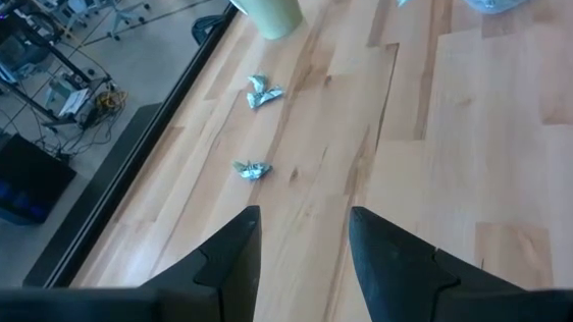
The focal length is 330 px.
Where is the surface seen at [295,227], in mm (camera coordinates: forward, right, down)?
(319, 8, 64)

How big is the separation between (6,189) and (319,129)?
258.0 cm

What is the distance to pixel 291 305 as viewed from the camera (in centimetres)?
27.5

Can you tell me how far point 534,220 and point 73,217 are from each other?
2469mm

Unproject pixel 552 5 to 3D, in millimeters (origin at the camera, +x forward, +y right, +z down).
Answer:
(340, 268, -157)

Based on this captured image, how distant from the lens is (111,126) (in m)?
2.67

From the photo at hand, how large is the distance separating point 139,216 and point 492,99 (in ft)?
1.41

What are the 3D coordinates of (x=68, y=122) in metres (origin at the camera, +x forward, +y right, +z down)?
(2.974, -2.016, -0.354)

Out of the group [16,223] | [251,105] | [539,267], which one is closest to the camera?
[539,267]

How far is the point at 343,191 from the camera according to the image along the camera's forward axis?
31.9 centimetres

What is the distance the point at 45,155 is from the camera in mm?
2340

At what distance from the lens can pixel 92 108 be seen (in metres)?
3.02

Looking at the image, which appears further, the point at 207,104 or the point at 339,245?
the point at 207,104

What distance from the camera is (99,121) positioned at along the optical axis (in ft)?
9.38

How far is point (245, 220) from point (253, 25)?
1.937ft

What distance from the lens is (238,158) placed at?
1.364ft

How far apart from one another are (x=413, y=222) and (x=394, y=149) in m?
0.08

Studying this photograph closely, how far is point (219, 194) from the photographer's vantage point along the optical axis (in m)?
0.39

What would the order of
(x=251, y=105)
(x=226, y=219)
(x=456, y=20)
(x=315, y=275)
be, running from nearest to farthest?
(x=315, y=275)
(x=226, y=219)
(x=456, y=20)
(x=251, y=105)

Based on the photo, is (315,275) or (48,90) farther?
(48,90)

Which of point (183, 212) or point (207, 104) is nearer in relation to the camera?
point (183, 212)

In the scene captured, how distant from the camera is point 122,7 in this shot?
13.403 ft

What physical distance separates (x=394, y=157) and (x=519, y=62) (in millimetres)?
149
